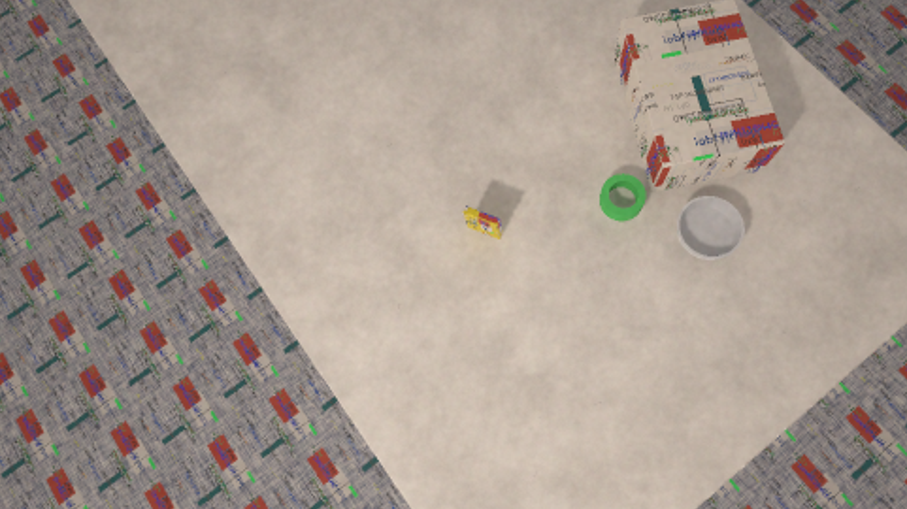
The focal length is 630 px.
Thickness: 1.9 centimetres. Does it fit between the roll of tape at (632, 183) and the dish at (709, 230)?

Yep

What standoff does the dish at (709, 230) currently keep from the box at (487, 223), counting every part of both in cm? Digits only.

18.7

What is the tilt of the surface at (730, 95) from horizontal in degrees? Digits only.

0

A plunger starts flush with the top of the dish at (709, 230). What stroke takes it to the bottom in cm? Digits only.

1.7

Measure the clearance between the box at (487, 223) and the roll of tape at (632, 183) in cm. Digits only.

11.4

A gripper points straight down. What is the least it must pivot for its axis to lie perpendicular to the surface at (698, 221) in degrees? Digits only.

1

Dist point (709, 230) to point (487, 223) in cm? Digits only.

24.4

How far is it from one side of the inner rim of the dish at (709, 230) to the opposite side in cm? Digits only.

6.5

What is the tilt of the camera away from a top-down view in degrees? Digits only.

18

